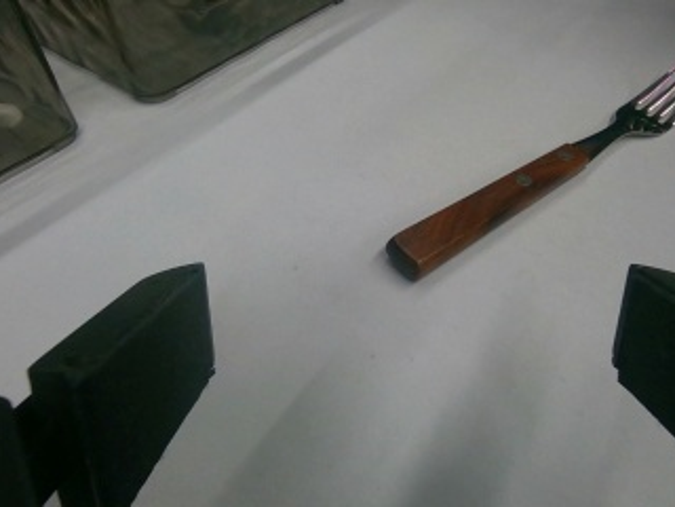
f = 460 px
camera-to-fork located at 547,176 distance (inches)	6.9
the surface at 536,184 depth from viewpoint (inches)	6.8
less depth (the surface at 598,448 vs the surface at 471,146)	surface at 598,448
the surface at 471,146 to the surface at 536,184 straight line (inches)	1.5
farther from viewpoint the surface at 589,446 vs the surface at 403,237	surface at 403,237
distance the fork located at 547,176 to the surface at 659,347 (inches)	4.6
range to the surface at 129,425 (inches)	2.6
